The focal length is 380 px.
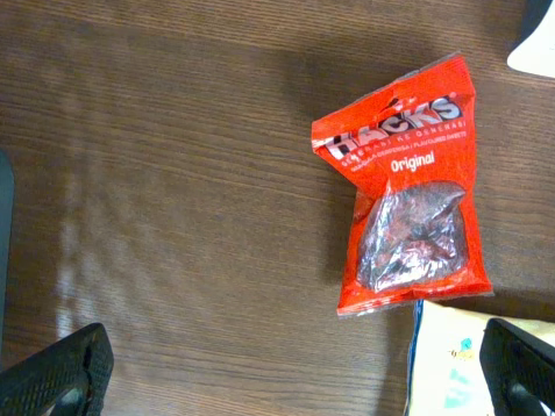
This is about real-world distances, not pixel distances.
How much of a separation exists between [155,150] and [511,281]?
0.286 metres

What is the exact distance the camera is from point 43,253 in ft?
1.031

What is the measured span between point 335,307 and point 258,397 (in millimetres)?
100

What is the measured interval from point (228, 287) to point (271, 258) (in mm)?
42

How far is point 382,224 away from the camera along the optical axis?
22.8cm

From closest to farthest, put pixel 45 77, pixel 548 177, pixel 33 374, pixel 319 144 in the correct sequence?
pixel 33 374 < pixel 319 144 < pixel 548 177 < pixel 45 77

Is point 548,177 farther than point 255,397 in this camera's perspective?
No

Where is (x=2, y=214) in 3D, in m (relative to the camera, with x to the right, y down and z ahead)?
(-0.213, 0.005, 0.303)

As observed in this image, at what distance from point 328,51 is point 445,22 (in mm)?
83

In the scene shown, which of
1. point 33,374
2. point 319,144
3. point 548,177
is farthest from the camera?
point 548,177

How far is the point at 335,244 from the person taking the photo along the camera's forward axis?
0.934 ft

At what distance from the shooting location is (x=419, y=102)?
0.228 m

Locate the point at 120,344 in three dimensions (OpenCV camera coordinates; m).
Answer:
(-0.129, 0.112, 0.316)

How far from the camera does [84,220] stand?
307mm

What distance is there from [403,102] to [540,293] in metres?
0.181

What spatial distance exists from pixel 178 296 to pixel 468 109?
0.250m

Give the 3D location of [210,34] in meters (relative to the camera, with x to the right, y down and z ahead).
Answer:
(-0.049, -0.127, 0.278)

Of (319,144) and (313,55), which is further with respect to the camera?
(313,55)

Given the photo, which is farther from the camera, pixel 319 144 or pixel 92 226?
pixel 92 226

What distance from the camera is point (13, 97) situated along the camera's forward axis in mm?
301

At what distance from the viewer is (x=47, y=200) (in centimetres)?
30.8

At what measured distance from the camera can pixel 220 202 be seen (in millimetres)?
292

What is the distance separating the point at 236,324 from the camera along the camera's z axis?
302mm
